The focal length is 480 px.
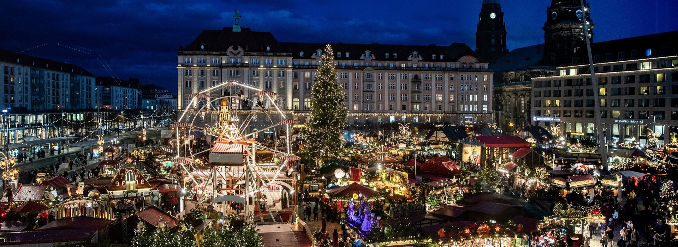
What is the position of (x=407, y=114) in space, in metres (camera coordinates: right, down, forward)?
(11.34, -1.49, 78.88)

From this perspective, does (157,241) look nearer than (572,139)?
Yes

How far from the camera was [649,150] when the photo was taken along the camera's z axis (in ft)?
108

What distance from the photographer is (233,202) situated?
2044cm

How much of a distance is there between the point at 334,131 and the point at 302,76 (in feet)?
131

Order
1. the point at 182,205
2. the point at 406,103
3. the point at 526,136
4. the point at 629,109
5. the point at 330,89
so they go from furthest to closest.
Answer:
the point at 406,103 → the point at 629,109 → the point at 526,136 → the point at 330,89 → the point at 182,205

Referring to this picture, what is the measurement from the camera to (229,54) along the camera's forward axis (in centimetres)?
7188

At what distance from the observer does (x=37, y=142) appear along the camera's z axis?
143 ft

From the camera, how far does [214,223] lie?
531 inches

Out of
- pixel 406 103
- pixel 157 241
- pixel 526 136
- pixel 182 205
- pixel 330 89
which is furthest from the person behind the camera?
pixel 406 103

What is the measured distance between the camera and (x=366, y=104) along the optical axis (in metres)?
78.6

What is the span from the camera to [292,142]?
48062 mm

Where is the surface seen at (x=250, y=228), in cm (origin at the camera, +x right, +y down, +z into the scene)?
(-220, 260, 1177)

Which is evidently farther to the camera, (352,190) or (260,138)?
(260,138)

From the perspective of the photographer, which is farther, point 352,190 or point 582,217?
point 352,190

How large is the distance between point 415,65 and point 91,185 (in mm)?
62148

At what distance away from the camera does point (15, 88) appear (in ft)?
237

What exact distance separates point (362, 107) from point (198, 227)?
65.1 meters

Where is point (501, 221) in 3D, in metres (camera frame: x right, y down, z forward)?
(5.69, 3.44, 16.67)

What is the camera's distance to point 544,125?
246 feet

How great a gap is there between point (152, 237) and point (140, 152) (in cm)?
2984

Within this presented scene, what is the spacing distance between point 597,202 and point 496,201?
493 centimetres

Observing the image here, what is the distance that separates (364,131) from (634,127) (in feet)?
113
